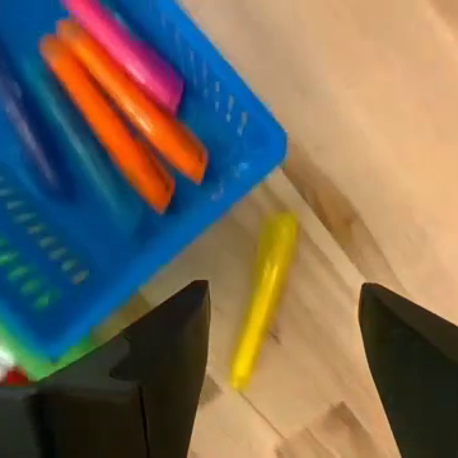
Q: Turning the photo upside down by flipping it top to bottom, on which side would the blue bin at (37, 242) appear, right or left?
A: left
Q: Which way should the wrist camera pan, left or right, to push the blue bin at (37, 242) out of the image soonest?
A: right
